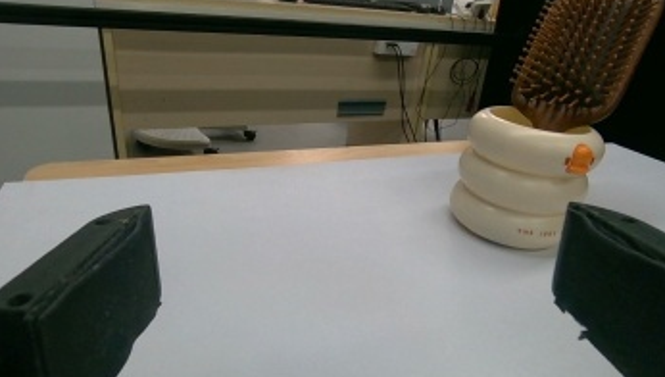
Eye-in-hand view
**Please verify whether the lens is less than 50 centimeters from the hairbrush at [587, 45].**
Yes

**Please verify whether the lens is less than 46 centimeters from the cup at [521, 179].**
Yes

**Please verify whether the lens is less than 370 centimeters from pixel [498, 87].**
Yes

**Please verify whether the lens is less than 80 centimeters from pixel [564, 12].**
Yes

